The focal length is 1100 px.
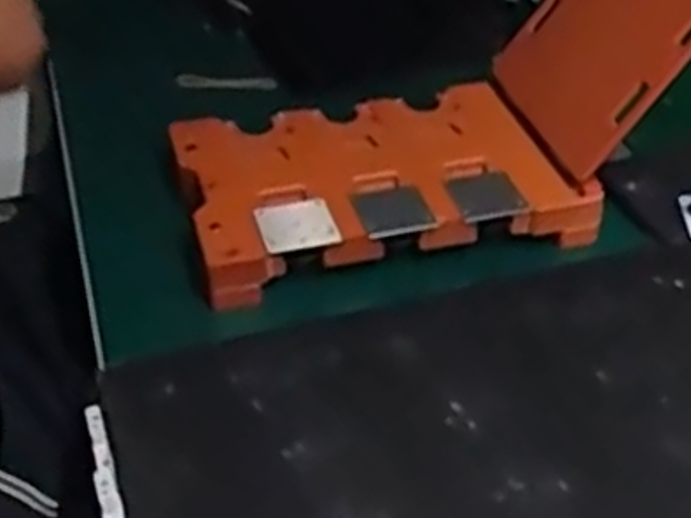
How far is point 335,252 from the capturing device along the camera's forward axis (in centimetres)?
65.9

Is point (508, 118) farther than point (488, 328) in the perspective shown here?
Yes

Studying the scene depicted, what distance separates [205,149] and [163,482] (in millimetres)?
271

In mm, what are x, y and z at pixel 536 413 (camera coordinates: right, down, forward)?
(97, 78, 550)

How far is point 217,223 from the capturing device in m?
0.675

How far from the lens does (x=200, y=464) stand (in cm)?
53.6

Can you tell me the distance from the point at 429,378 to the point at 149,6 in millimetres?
471

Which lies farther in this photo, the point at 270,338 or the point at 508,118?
the point at 508,118

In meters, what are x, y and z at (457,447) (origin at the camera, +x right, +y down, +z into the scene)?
(0.055, 0.092, 0.534)

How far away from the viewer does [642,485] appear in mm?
507

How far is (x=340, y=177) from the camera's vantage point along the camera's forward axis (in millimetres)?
704

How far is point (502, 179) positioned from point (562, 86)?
0.270 ft

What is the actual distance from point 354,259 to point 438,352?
97 mm

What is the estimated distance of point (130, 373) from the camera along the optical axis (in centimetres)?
59.0

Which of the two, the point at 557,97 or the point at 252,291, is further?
the point at 557,97

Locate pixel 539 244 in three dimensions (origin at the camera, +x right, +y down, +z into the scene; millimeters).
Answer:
(121, -9, 682)

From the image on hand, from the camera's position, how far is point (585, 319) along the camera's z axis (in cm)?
61.1

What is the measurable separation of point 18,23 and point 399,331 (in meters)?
0.296

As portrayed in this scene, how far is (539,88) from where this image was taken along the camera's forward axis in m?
0.739

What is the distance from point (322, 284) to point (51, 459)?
0.190m

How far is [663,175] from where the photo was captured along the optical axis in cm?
74.3

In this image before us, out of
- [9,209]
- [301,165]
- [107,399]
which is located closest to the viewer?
[107,399]

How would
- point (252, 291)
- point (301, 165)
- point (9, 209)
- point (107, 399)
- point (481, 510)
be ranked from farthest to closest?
point (9, 209) → point (301, 165) → point (252, 291) → point (107, 399) → point (481, 510)
